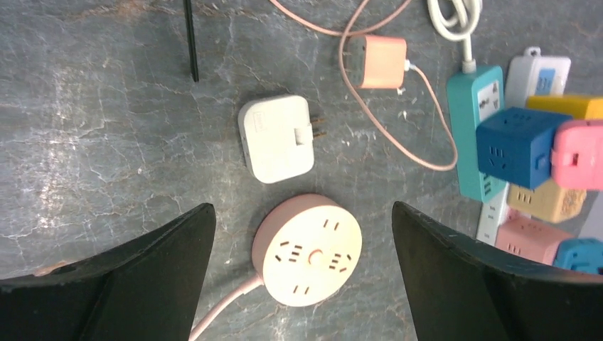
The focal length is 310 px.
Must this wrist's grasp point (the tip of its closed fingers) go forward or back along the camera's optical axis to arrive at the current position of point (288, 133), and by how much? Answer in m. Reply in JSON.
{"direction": "forward", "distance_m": 0.091}

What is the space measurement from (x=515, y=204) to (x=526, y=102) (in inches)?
4.93

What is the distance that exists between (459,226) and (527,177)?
0.459ft

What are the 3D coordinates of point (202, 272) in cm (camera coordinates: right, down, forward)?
(-4.4, 4.3, 12.9)

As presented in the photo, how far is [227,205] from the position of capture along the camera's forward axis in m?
0.252

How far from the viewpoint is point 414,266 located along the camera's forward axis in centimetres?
11.8

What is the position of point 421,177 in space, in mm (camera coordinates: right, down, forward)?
(132, 7, 352)

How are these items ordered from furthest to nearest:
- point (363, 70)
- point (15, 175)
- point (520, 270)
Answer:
point (363, 70), point (15, 175), point (520, 270)

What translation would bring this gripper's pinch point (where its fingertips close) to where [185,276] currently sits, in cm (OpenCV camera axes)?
(-4.2, 2.0, -3.8)

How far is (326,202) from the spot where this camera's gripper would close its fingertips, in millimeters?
122

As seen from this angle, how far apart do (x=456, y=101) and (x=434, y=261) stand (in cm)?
27.7

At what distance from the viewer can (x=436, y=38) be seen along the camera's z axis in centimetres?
30.6

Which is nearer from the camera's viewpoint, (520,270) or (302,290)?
(520,270)

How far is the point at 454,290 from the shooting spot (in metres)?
0.088

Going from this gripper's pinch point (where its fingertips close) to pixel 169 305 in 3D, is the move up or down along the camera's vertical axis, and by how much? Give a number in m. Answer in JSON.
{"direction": "down", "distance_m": 0.025}

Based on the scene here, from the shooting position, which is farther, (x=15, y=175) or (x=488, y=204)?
(x=488, y=204)

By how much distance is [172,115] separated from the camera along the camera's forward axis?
0.215 meters

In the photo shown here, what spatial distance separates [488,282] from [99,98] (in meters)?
0.223

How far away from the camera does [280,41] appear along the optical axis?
0.770 ft

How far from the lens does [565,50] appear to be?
1.365ft

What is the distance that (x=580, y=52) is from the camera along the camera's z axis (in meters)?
0.434

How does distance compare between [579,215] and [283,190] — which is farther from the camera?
[579,215]

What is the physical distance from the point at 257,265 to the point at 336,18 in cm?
21.6

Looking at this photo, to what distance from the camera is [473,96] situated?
1.014ft

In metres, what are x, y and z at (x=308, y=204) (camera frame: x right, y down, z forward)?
(0.002, 0.028, 0.264)

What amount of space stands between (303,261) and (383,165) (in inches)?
5.08

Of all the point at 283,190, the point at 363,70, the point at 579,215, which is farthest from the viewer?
the point at 579,215
